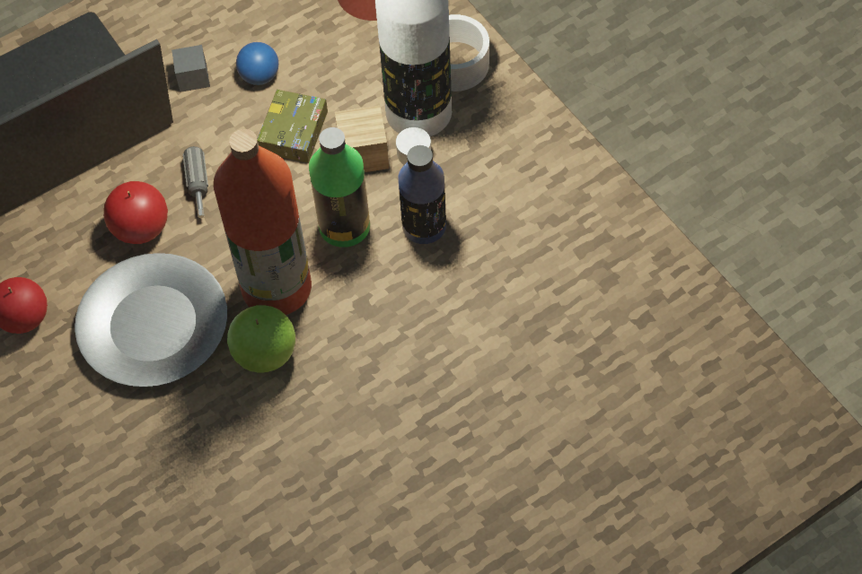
Q: How far does the cube at x=190, y=68 lie from the point of view of this shot in m? Roughly is fine. Answer in JSON.
A: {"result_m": 2.1}
Q: What's the range from the camera to the box at x=293, y=125 in m? Roughly is fine. Answer in JSON.
A: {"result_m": 2.0}
Q: Give the depth of pixel x=631, y=104 relative to the camera. Report lengths in m. Roughly is fine. Answer in JSON.
A: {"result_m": 3.0}
Q: What depth does the camera see the ball at x=257, y=63 at in m? Roughly is fine. Answer in JSON.
A: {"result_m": 2.1}
Q: Depth of pixel x=130, y=208 from the viewer in m? Roughly is fine. Answer in JSON.
A: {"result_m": 1.9}
Q: How far would I have to move to get from pixel x=631, y=104 to the ball at x=257, y=63 in a straight line in m? Roughly is fine. Answer in JSON.
A: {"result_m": 1.1}
Q: So how far is pixel x=92, y=295 from the cube at x=190, y=68 in m? Roughly is fine. Answer in JSON.
A: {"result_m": 0.3}
Q: Depth of pixel x=157, y=307 from the viewer in m? Roughly is fine. Answer in JSON.
A: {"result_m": 1.9}
